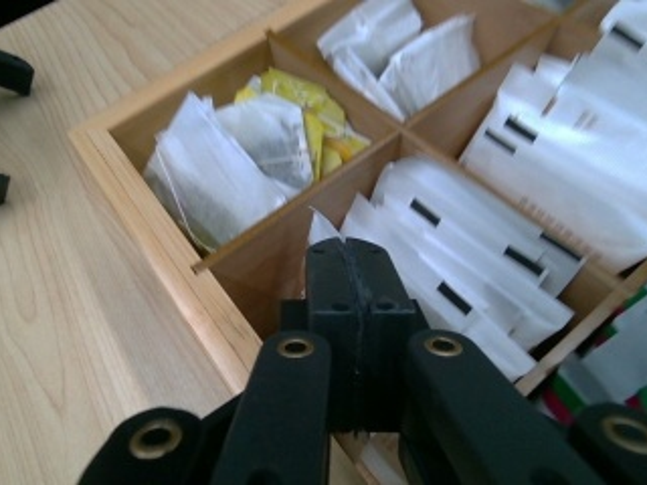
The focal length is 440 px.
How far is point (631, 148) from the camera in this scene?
12.1 cm

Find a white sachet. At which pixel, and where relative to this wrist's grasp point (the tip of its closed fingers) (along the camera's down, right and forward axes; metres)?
[320, 223], offset (-0.012, -0.005, 0.015)

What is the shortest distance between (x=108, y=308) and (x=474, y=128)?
16.8cm

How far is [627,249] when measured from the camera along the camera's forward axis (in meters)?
0.102

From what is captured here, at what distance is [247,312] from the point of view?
0.432ft

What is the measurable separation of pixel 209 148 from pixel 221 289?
0.168 ft

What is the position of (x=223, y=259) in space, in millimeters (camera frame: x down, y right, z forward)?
(4, -26, 113)

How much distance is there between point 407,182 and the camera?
124mm

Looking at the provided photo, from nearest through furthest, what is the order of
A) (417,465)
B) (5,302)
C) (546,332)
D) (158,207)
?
(417,465)
(546,332)
(158,207)
(5,302)

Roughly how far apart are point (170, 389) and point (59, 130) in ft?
0.615

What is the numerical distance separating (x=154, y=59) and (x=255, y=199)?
211 mm

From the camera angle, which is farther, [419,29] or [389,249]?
[419,29]

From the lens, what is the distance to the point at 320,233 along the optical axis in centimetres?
13.0

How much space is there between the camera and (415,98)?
157 millimetres

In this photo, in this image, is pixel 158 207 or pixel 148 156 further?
pixel 148 156

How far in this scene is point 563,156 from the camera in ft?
0.382

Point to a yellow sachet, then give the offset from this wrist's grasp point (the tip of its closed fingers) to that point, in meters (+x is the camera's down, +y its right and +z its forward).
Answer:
[308, 95], offset (-0.055, -0.010, 0.033)

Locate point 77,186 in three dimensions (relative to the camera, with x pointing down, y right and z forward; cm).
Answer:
(-3.1, -13.5, 23.6)

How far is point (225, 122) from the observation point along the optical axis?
15.1cm
